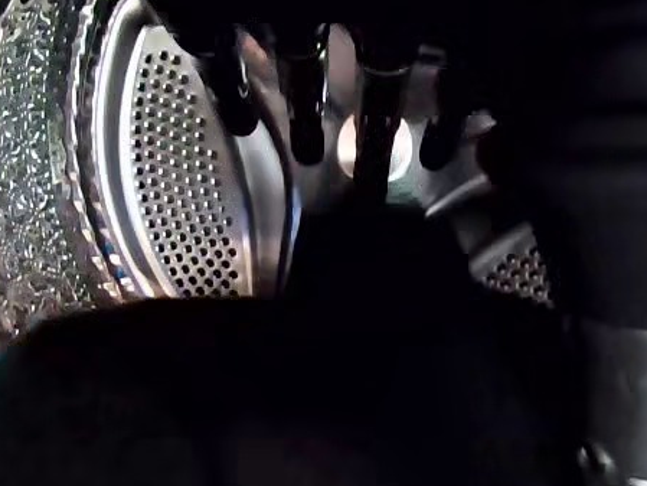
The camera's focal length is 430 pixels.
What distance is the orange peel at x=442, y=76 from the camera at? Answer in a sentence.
This photo doesn't show any orange peel.
Check whether the camera can see a dark mass.
yes
How far away does the surface at x=94, y=408 sit from the point where this was shot? Answer in a sentence.
The estimated depth of the surface at x=94, y=408 from the camera is 8.6 cm.
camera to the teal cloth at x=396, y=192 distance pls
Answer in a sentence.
I can't tell, because I don't see any teal cloth.
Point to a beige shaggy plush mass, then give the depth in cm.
I can't spot any beige shaggy plush mass.
